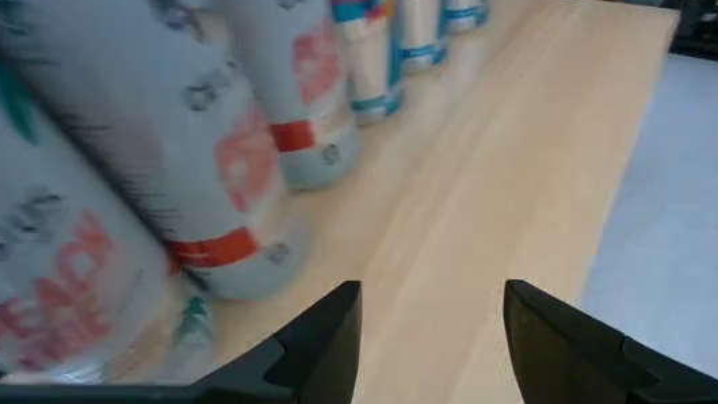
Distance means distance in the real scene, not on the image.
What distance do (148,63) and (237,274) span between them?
88 millimetres

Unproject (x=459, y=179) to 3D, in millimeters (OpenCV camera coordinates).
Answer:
(52, -11, 223)

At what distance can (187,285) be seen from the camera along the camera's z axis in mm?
167

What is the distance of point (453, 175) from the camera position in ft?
0.738

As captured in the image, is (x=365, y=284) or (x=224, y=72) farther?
(x=365, y=284)

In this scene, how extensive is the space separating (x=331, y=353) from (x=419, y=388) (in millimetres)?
101

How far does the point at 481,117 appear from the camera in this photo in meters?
0.251

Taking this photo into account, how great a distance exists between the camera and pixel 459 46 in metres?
0.303

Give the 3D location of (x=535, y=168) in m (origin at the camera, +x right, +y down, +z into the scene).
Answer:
(0.091, -0.017, 0.219)

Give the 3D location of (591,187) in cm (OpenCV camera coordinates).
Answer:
(11.3, -0.7, 20.5)

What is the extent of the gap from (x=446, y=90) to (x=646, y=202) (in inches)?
9.04

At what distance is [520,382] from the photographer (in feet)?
0.296

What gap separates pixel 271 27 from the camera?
6.50 inches

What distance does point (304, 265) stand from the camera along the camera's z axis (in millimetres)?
201

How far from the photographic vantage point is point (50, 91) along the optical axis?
11.2 centimetres

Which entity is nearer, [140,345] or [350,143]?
[140,345]

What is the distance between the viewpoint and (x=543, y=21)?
1.011 ft

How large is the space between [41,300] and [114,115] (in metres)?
0.050

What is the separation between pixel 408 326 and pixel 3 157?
13.6 cm

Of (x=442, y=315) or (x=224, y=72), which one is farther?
(x=442, y=315)

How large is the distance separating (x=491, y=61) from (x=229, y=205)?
209 mm

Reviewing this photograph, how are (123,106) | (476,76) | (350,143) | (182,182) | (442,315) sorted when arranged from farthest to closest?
(476,76) > (350,143) > (442,315) > (182,182) > (123,106)

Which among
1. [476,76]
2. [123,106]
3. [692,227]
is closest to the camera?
[123,106]
